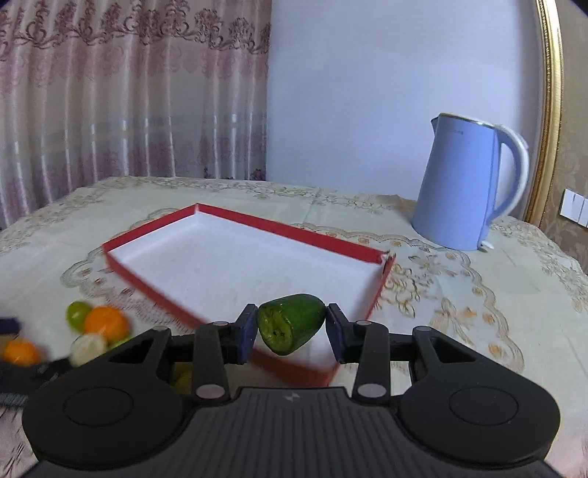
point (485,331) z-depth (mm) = 242
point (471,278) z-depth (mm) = 336
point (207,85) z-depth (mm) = 1003
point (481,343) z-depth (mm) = 226
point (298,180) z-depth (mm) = 1300
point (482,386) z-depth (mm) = 49
